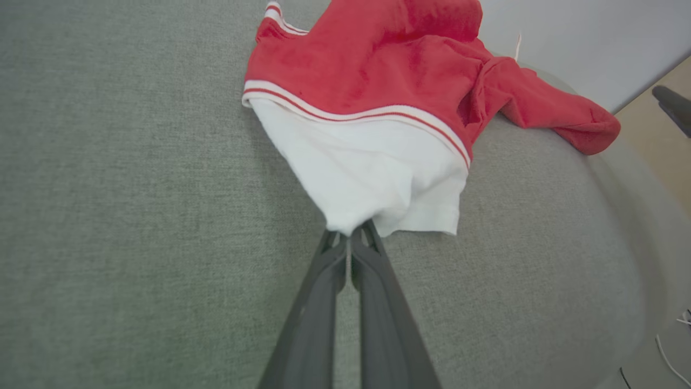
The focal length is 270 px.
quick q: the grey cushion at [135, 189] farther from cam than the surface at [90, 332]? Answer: Yes.
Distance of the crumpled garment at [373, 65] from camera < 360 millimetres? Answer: Yes.
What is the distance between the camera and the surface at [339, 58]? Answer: ~185 millimetres.
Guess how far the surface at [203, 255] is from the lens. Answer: ~109 millimetres.
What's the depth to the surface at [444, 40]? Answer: ~251 millimetres.
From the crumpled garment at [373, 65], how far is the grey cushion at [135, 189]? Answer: ~172 millimetres.
